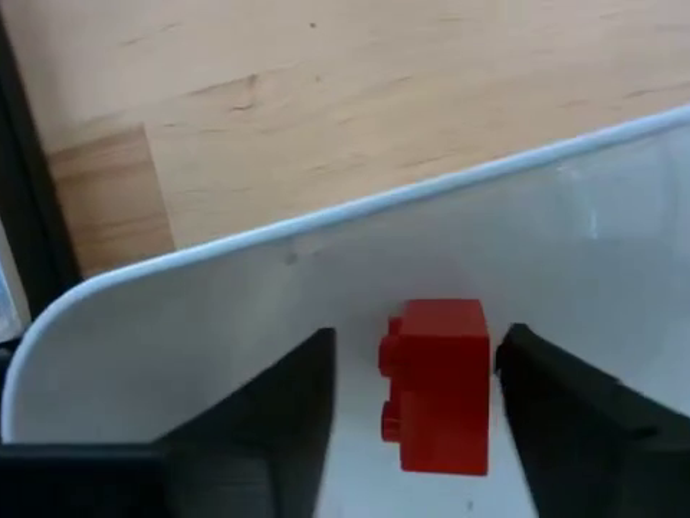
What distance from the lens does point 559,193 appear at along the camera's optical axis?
4.65 inches

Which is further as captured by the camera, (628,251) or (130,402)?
(130,402)

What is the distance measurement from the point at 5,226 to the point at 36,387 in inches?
1.77

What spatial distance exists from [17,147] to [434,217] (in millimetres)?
124

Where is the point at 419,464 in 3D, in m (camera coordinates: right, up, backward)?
(0.016, -0.044, -0.098)

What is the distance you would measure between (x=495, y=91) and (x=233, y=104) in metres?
0.073

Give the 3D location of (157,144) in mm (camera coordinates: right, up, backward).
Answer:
(-56, 34, -142)

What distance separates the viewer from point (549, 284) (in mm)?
122

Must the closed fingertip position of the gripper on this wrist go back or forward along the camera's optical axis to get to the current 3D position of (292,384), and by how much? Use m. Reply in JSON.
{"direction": "back", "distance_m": 0.032}

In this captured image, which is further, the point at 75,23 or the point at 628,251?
the point at 75,23

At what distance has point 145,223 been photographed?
0.484 ft

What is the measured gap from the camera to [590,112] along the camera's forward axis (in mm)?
116

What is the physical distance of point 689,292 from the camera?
11.6 centimetres

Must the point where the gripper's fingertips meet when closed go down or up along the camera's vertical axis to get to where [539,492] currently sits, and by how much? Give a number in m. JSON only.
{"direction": "down", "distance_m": 0.022}

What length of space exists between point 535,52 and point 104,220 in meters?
0.135

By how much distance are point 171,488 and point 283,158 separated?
0.356 feet

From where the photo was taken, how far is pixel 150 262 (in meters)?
0.130

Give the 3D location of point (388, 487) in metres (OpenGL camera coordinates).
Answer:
(0.013, -0.067, -0.136)

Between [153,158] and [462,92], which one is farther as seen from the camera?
[153,158]

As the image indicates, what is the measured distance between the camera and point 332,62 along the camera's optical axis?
12.8cm

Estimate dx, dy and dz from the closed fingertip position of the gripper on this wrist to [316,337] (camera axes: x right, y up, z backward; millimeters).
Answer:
(-23, 4, 11)

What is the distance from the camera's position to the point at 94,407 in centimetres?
13.5

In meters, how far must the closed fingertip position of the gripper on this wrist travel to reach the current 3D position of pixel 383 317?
0.023

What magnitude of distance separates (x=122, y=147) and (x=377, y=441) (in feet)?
0.381

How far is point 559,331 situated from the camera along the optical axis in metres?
0.124
